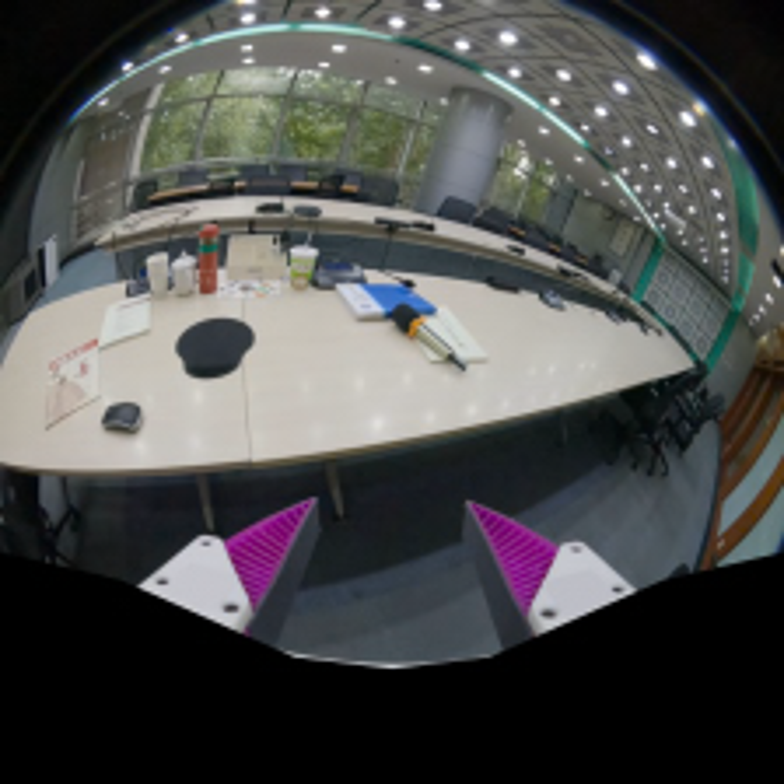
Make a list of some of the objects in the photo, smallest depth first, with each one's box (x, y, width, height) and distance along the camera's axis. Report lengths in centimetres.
1. black round mat: [175, 318, 81, 60], 63.4 cm
2. red bottle: [200, 224, 20, 70], 69.6 cm
3. green and white cup: [290, 245, 28, 45], 86.8 cm
4. white notebook: [416, 308, 70, 56], 98.3 cm
5. blue folder: [364, 284, 74, 34], 100.4 cm
6. black chair: [203, 178, 31, 22], 223.0 cm
7. black chair: [245, 175, 45, 21], 240.3 cm
8. black chair: [178, 168, 28, 18], 276.5 cm
9. black chair: [315, 175, 28, 25], 283.2 cm
10. black chair: [357, 175, 42, 31], 307.5 cm
11. black chair: [438, 196, 38, 28], 348.9 cm
12. black chair: [472, 206, 42, 28], 426.7 cm

